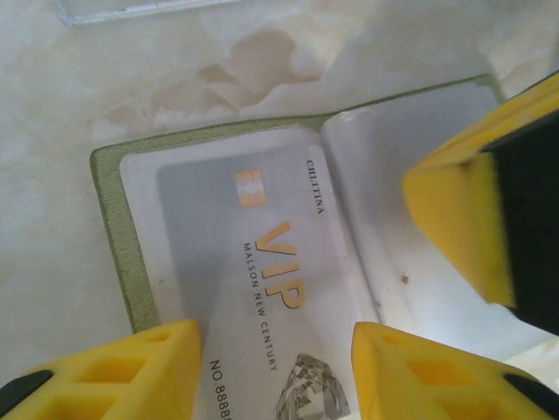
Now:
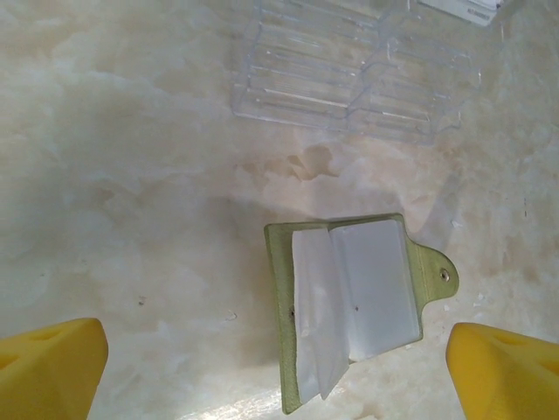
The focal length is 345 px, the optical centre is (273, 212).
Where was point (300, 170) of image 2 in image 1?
[230, 90]
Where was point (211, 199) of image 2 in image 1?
[53, 198]
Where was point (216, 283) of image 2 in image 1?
hidden
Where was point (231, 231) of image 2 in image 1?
[108, 250]
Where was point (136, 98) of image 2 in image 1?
out of view
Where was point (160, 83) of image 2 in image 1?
out of view
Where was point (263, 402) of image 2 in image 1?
out of view
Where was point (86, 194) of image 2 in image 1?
out of view
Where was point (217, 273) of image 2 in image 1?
[95, 340]
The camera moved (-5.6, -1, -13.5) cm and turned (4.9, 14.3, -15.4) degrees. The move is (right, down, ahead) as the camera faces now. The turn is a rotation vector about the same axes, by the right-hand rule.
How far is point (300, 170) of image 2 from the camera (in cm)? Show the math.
Match in image 1: (230, 90)
Lens distortion: small
Corrected for the turn = (230, 90) rotated by (-4.9, -14.3, 15.4) degrees = (173, 98)
Parallax in x = 173 - 300 = -127 px
Pixels from centre = 173 - 273 = -100 px
Depth = (focal length · move right - pixels from centre · move ahead) / parallax = (345 · (-5.6) - (-100) · (-13.5)) / (-127) = (-1932 - 1350) / (-127) = -3282 / (-127) = 25.8 cm
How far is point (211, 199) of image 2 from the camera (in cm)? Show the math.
Match in image 1: (53, 198)
Lens distortion: small
Corrected for the turn = (53, 198) rotated by (-4.9, -14.3, 15.4) degrees = (-80, 144)
Parallax in x = -80 - 211 = -291 px
Pixels from centre = -80 - 273 = -353 px
Depth = (focal length · move right - pixels from centre · move ahead) / parallax = (345 · (-5.6) - (-353) · (-13.5)) / (-291) = (-1932 - 4765.5) / (-291) = -6697.5 / (-291) = 23.0 cm
